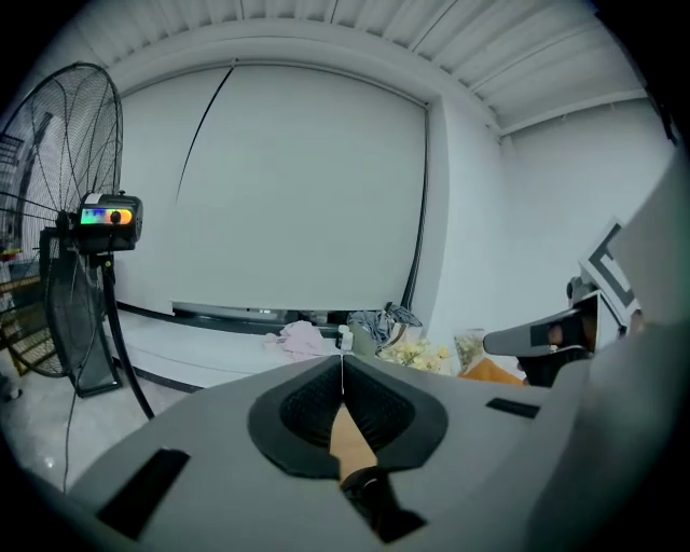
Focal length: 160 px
real distance the surface at column 293, row 334 to the surface at column 377, row 331 = 20 inches
line length the surface at column 204, row 336 to the surface at column 461, row 262 = 69 inches
sensor-to-surface at column 377, row 331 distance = 37 inches
